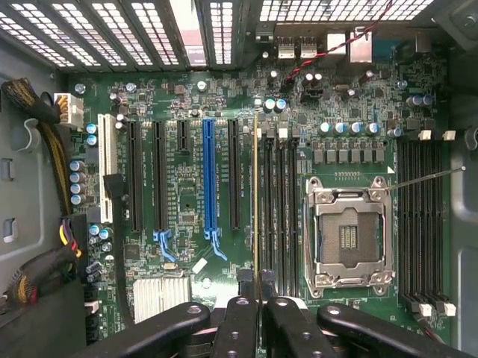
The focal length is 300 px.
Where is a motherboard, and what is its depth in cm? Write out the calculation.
Location: (304, 171)
Endpoints: (71, 200), (448, 193)
Apparent size = sqrt((448 - 71)**2 + (200 - 193)**2) = 377 px
Real size ~ 31.7 cm
Depth = focal length * real size / apparent size = 300 * 31.7 / 377 = 25.2 cm
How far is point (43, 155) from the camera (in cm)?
21.8
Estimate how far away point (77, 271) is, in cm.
22.5
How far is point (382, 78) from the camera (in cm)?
24.9
